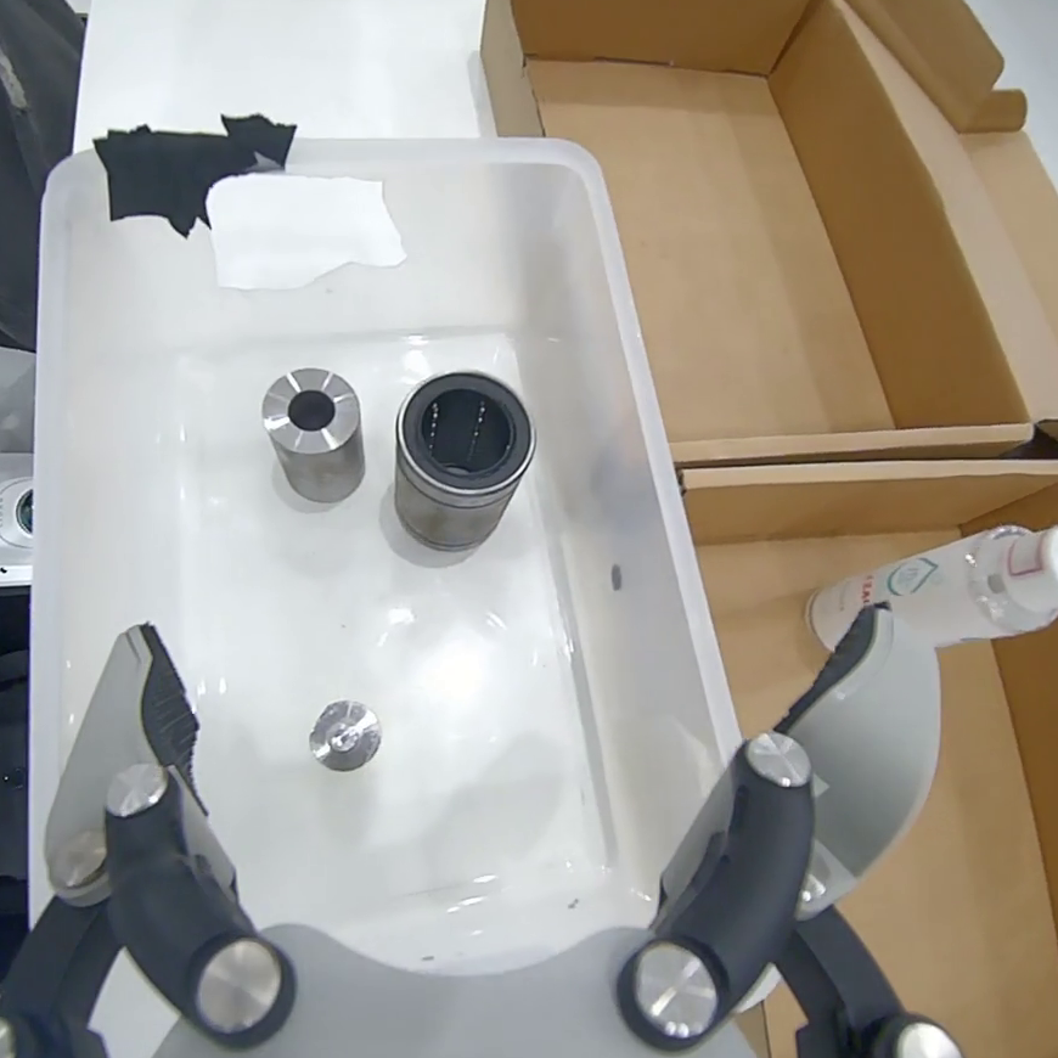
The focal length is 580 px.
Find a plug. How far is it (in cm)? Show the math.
Location: (344, 736)
Opposite edges: (326, 766), (366, 706)
Span in the image = sqrt((366 - 326)**2 + (766 - 706)**2) = 72 px
Physical span ~ 2.4 cm
Distance = focal length * physical span / span in the image = 580 * 2.4 / 72 = 19.3 cm
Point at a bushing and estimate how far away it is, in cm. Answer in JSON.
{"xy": [315, 438], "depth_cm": 22.7}
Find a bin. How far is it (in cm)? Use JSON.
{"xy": [44, 482], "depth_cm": 16.4}
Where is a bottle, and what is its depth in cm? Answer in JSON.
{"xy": [990, 578], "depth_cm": 19.7}
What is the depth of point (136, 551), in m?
0.256
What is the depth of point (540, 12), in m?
0.327
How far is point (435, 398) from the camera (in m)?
0.217
